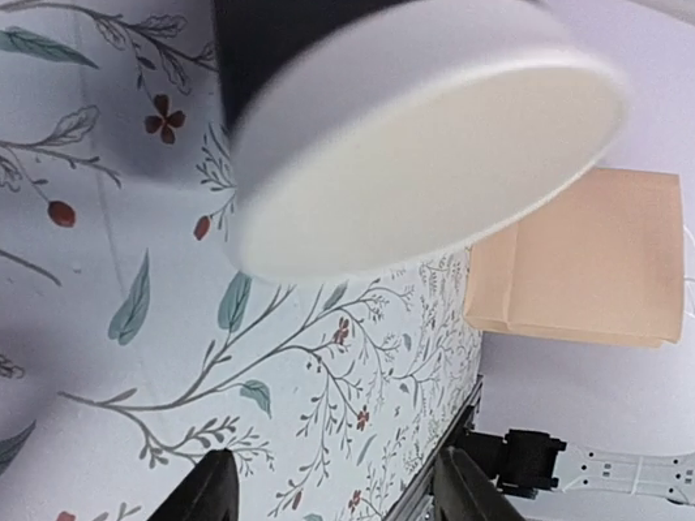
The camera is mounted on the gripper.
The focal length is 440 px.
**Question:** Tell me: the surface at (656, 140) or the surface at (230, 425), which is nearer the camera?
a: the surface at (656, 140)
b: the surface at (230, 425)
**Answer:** b

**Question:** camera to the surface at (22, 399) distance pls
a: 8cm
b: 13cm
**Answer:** a

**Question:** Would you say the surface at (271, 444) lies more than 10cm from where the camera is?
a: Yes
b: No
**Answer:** a

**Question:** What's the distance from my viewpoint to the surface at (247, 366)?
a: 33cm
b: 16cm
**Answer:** b

